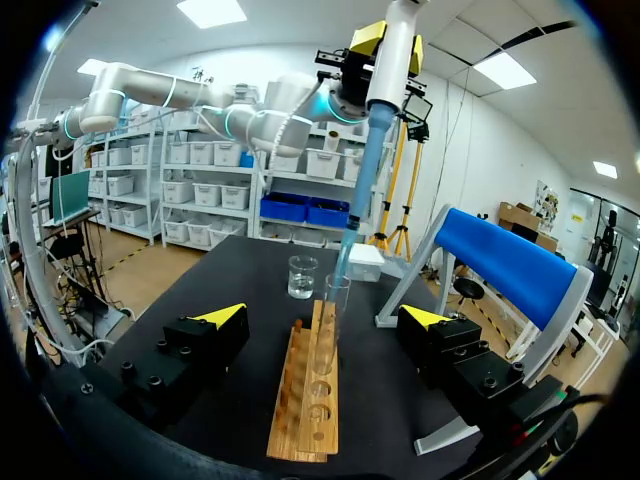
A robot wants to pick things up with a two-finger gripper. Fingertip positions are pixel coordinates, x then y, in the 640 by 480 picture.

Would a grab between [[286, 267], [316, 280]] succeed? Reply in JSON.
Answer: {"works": true}

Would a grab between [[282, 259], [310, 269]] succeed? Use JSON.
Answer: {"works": false, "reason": "finger_hits_object"}

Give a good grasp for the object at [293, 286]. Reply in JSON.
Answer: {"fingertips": [[284, 270], [320, 274]]}

